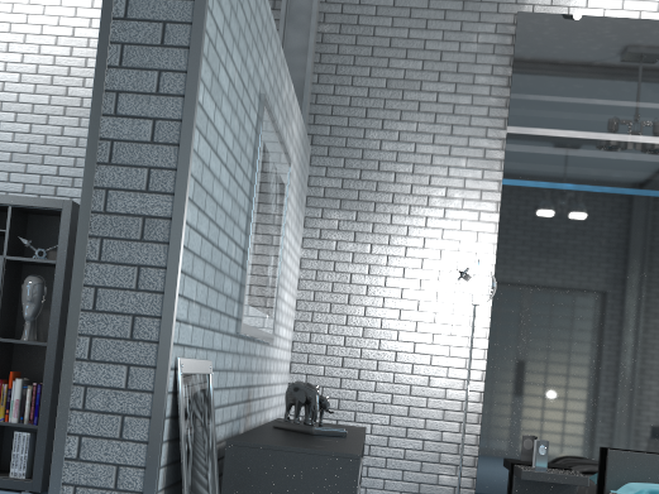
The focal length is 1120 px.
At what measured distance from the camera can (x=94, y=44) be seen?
796cm

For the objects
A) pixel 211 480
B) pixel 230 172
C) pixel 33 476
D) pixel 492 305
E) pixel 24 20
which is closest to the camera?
pixel 211 480

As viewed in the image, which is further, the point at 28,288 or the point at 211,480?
the point at 28,288

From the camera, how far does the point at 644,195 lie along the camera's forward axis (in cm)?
752

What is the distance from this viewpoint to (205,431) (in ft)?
12.2

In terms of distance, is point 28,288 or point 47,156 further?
point 47,156

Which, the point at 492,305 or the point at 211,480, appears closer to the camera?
the point at 211,480

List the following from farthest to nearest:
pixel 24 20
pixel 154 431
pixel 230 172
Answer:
pixel 24 20, pixel 230 172, pixel 154 431

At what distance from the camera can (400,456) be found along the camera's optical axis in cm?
754

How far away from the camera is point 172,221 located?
321 cm

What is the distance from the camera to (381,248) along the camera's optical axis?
303 inches

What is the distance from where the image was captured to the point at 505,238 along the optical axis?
24.7 ft

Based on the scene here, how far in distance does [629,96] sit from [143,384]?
5.27m

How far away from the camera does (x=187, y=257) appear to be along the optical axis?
335cm

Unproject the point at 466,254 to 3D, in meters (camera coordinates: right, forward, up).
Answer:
(0.92, 7.68, -0.05)

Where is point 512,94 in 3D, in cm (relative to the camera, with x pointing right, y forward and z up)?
(121, 764, 101)

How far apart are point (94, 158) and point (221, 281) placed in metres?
0.99

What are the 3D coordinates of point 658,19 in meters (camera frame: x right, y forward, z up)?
(2.15, 7.65, 1.49)

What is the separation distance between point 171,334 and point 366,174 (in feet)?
15.4

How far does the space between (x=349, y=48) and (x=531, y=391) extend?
104 inches

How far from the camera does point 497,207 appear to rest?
771 cm

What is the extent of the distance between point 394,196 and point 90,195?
15.3 feet

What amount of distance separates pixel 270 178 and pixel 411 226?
2.60 m
